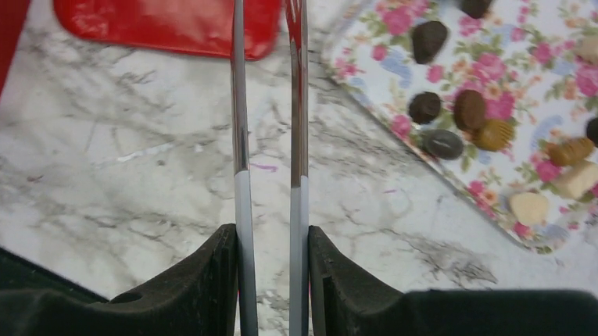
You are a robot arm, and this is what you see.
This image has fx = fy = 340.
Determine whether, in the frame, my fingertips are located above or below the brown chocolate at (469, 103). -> below
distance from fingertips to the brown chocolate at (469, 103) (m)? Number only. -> 0.239
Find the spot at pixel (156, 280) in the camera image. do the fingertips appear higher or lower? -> higher
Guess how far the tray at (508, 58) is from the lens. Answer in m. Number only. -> 0.300
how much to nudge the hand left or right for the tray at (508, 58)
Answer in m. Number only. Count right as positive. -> 0.205
